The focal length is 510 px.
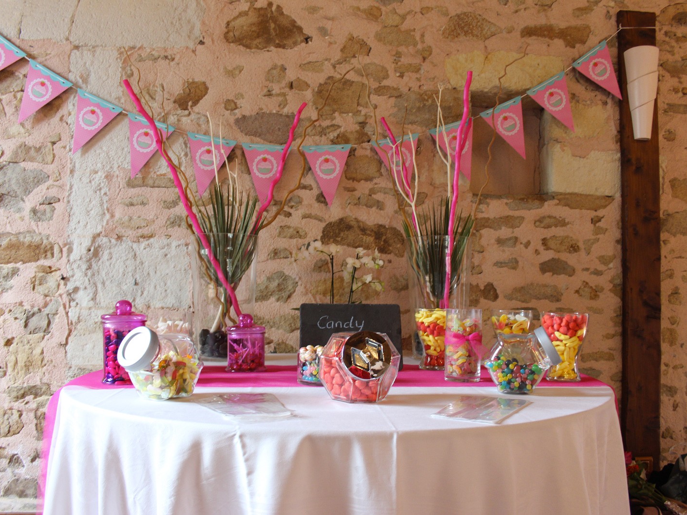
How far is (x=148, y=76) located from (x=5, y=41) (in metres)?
0.59

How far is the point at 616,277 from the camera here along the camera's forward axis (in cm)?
228

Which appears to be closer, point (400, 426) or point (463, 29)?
point (400, 426)

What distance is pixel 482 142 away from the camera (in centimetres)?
244

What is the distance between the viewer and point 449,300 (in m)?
1.66

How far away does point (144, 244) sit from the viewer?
220cm

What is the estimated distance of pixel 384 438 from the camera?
2.88 ft

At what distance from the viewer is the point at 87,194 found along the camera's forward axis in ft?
7.24

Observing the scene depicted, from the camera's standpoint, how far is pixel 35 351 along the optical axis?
2156 millimetres

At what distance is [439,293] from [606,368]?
1.10 meters

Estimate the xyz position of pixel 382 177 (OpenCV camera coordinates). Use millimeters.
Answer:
(173, -356, 2275)

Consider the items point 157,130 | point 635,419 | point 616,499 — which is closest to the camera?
point 616,499

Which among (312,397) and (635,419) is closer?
(312,397)

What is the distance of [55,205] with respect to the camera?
2.20 meters

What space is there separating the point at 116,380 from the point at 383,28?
1.86 m

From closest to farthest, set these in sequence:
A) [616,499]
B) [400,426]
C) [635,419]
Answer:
[400,426] < [616,499] < [635,419]

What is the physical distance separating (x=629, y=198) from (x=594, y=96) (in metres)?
0.50

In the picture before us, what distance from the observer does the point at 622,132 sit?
7.50 ft

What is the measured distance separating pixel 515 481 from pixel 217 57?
6.77 feet

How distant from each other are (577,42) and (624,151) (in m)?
0.55

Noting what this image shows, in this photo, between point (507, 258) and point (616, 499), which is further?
point (507, 258)

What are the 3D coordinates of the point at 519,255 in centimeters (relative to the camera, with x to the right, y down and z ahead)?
(79, -1, 228)

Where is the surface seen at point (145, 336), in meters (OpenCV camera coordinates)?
(-0.43, 0.17, 1.10)
